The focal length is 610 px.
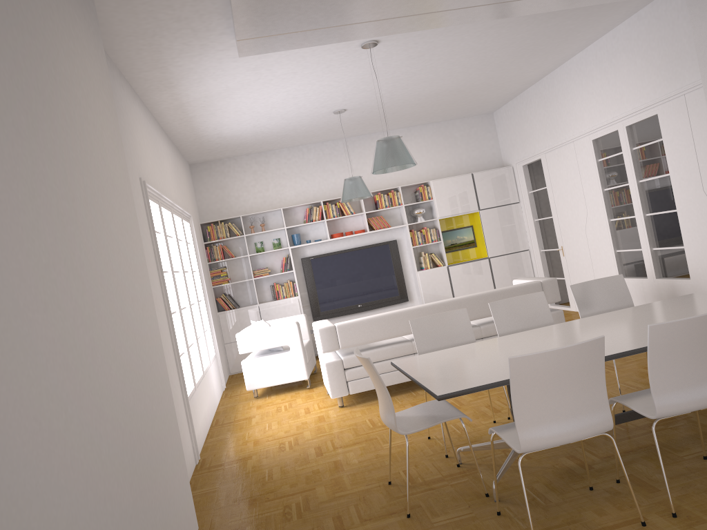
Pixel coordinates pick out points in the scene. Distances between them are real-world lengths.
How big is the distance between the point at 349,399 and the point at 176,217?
120 inches

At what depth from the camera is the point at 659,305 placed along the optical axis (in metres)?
4.45

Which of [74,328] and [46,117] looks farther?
[46,117]

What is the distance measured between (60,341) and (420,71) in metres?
6.02

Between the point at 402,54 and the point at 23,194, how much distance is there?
201 inches

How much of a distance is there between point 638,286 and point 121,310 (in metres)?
6.57

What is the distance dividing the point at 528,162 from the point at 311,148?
142 inches

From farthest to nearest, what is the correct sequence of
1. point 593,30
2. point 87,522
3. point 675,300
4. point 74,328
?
point 593,30
point 675,300
point 74,328
point 87,522

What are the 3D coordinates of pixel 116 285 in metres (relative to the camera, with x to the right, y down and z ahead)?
(-1.18, 0.16, 3.04)

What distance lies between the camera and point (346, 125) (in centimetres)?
956

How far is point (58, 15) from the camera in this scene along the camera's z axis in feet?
9.67

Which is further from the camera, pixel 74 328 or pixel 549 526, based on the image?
pixel 549 526

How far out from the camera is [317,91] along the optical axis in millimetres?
7284

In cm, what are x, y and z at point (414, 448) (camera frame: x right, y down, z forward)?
(46, 147, 460)

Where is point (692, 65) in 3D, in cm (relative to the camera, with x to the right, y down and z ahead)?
(333, -183, 602)

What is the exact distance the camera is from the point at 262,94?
6.95 m

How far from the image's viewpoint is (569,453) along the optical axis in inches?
154

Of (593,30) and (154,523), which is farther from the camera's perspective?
(593,30)

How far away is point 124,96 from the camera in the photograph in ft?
17.5

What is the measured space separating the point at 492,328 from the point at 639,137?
115 inches

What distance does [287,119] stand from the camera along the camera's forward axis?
835cm

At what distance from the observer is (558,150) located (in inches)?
351

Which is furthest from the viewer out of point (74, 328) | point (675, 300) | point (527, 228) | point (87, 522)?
point (527, 228)
